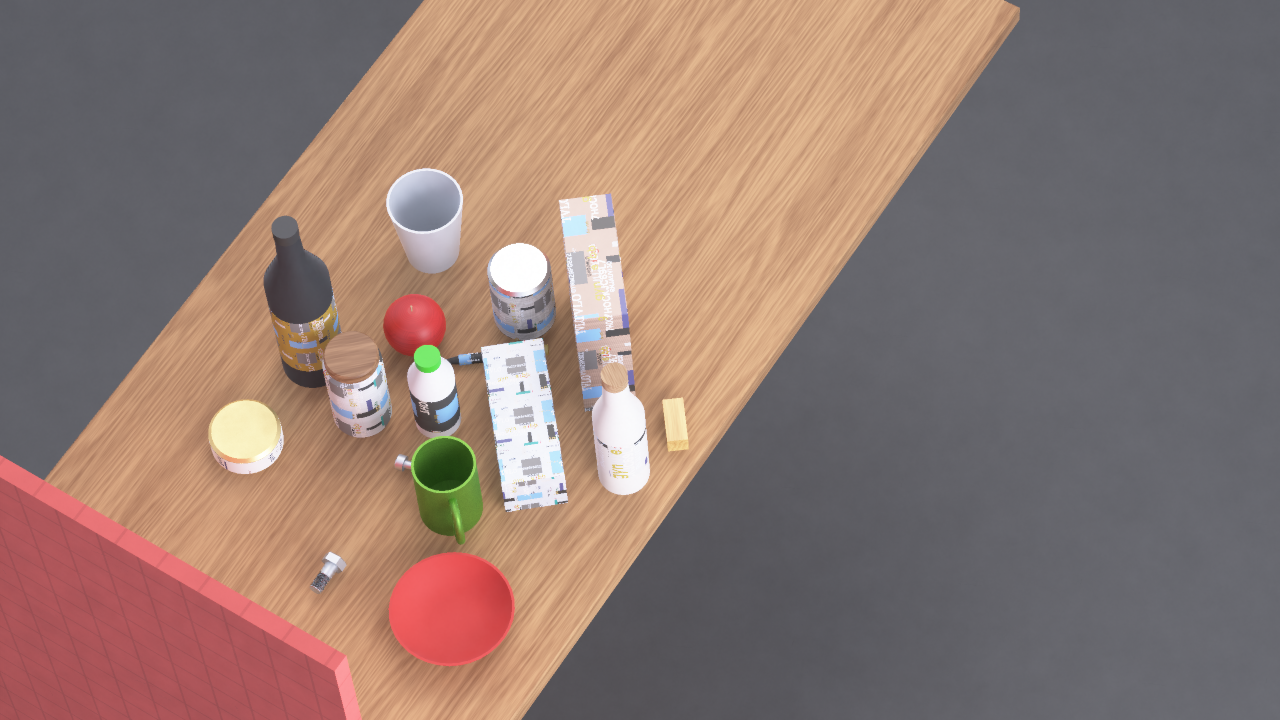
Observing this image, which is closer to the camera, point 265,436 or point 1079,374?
point 265,436

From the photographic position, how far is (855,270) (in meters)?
6.057

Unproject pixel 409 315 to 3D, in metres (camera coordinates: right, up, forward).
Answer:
(-0.269, 0.052, 4.931)

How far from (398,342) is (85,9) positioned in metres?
1.590

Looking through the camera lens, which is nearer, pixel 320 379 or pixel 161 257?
pixel 320 379

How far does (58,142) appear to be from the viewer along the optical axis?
20.427 feet

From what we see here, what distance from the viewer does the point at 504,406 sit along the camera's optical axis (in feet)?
15.957

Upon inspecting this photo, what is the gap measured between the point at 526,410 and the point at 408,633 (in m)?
0.294

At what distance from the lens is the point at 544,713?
225.74 inches

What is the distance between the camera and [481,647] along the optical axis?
15.675ft

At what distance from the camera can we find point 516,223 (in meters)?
5.067

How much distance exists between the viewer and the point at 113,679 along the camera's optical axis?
458.1 centimetres

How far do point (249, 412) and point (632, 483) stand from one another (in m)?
0.457

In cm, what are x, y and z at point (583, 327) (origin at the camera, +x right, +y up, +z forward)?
(-6.4, 3.7, 476.6)

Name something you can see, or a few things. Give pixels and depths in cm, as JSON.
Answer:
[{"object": "bolt", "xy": [327, 571], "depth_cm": 482.4}, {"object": "can", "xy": [521, 291], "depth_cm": 489.2}]

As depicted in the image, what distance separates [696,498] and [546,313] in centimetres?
98.5

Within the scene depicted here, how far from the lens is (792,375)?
235.30 inches

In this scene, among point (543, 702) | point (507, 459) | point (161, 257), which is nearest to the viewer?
point (507, 459)
